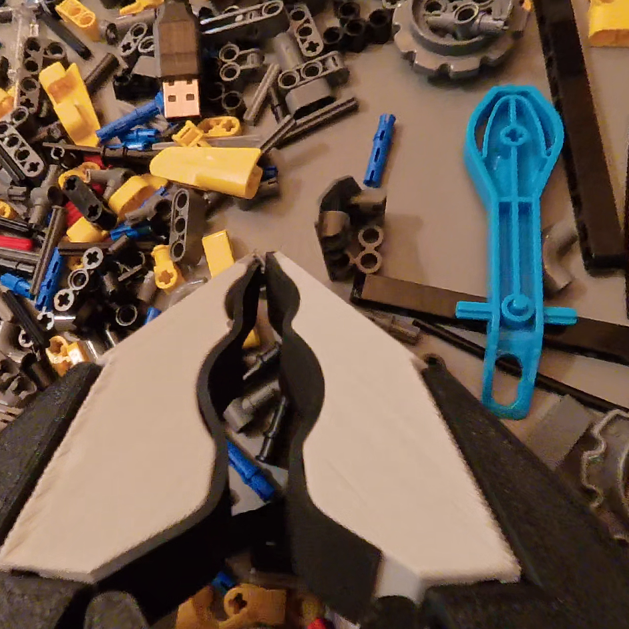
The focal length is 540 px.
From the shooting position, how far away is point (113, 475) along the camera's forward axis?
0.073 m

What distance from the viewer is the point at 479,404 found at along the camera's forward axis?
92mm

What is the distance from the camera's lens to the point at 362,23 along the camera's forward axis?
0.184m

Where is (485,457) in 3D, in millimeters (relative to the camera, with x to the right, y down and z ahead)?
(25, 21, 82)

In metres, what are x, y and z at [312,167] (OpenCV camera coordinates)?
(-0.001, -0.048, 0.178)

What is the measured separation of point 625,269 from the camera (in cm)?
15.3

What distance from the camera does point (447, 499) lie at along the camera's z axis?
0.075 metres

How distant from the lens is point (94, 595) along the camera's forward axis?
0.060 meters

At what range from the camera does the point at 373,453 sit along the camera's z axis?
3.17 inches

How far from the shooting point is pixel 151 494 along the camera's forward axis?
0.071 metres

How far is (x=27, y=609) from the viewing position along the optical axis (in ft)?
0.186
